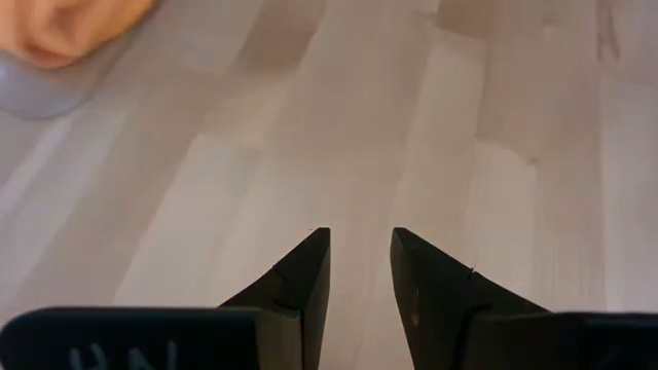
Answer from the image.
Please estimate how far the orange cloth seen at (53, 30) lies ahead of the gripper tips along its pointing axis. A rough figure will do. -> Around 14 cm forward.
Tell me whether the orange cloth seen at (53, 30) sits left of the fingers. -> Yep
